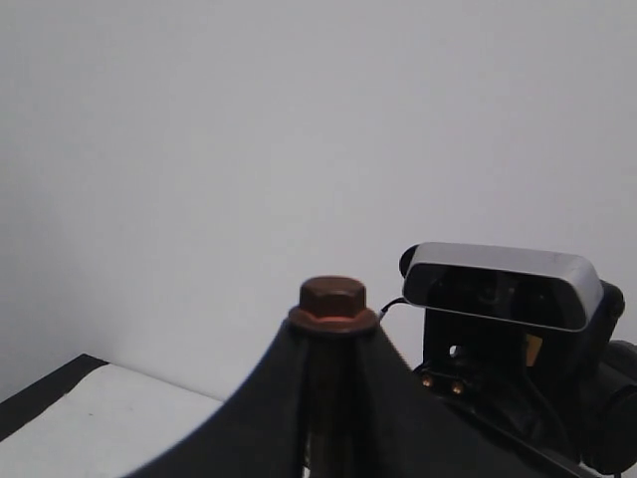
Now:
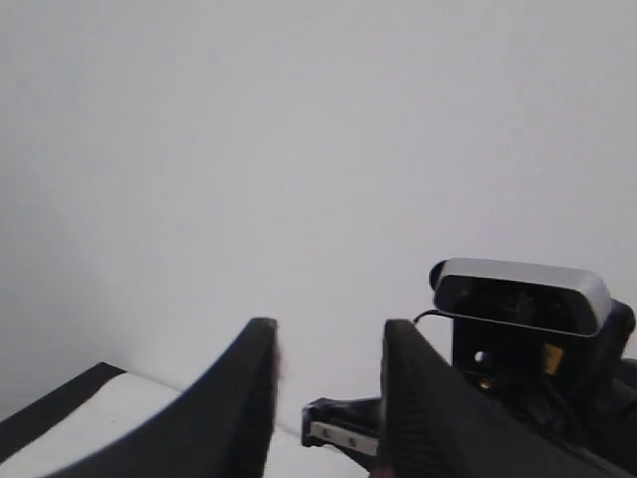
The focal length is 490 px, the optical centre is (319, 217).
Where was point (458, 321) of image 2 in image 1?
moved
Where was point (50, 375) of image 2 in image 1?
[31, 368]
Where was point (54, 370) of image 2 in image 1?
[35, 363]
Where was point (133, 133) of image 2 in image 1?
[105, 115]
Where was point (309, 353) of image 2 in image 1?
hidden
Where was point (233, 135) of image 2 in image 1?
[208, 115]
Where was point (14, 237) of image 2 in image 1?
out of view
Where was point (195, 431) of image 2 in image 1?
on the gripper
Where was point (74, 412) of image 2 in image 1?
[52, 406]
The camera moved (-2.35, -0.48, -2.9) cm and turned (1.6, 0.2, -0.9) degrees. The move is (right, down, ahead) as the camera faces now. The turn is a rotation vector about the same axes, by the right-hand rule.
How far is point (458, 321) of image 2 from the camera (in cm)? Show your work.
Match in image 1: it moved, so can't triangulate
Estimated depth ≈ 24.1 cm
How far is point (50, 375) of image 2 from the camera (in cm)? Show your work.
Match in image 1: (31, 368)
Lens distortion: small
Without the rotation = (31, 368) rotated by (-1.6, -0.2, 0.9) degrees = (24, 379)
Disparity in x = 24 - 50 = -26 px
Pixels from centre = 24 - 319 = -295 px
Depth = (focal length · move right - pixels from centre · move ahead) / disparity = (490 · (-2.35) - (-295) · (-2.9)) / (-26) = (-1151.5 - 855.5) / (-26) = -2007 / (-26) = 77.2 cm
